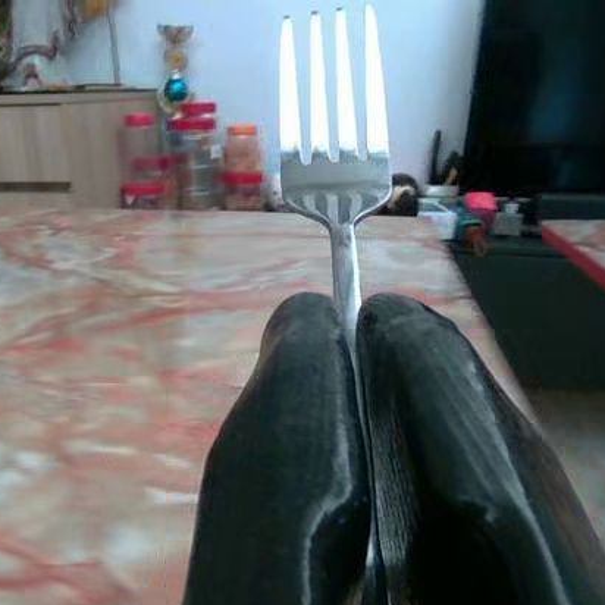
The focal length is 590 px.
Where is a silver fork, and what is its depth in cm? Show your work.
Pixel: (334, 191)
Endpoints: (282, 183), (389, 178)
Size in pixels = √((389 − 282)² + (183 − 178)²) = 107 px
True size ≈ 2.2 cm
Distance from the camera = focal length × true size ÷ size in pixels = 590 × 2.2 ÷ 107 = 12.1 cm
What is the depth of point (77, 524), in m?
0.282
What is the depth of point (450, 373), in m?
0.068
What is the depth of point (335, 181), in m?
0.124
